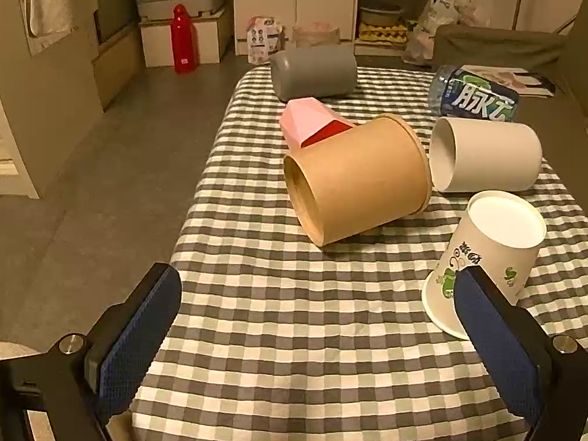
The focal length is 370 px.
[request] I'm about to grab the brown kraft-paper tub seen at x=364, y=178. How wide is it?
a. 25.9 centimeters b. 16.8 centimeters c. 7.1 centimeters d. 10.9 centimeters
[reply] c. 7.1 centimeters
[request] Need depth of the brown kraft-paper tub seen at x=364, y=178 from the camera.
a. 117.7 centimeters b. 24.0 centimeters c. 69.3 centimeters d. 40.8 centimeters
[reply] b. 24.0 centimeters
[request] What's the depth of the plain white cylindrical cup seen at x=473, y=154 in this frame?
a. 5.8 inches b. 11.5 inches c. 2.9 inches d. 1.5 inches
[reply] b. 11.5 inches
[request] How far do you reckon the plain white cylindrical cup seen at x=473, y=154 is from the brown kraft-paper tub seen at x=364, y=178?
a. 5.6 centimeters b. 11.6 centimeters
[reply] b. 11.6 centimeters
